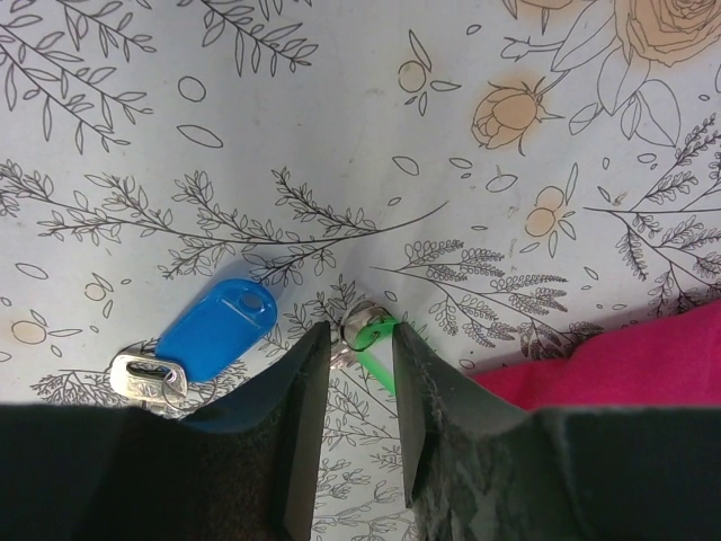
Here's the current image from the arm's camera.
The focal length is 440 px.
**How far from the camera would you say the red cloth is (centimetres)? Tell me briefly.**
Estimated at 16.5 cm.

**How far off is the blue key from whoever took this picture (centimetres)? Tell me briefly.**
I'd say 13.6 cm.

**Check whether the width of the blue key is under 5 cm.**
yes

